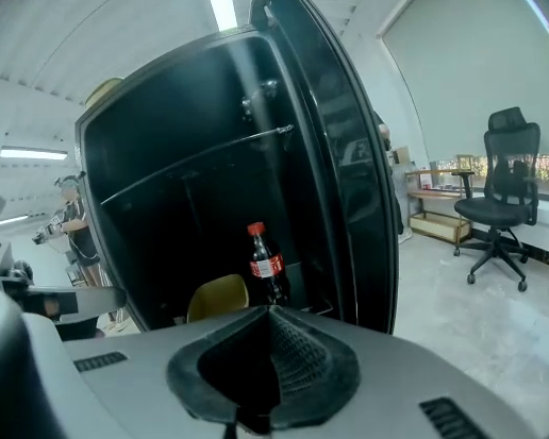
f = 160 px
[request] please estimate depth for the surface at (347,218)
Roughly is fine.
[reply] Roughly 16 centimeters
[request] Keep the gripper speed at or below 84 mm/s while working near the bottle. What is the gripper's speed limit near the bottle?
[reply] 84 mm/s
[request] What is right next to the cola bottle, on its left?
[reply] a yellow curved object
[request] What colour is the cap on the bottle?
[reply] red
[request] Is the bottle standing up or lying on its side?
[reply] The bottle is standing upright.
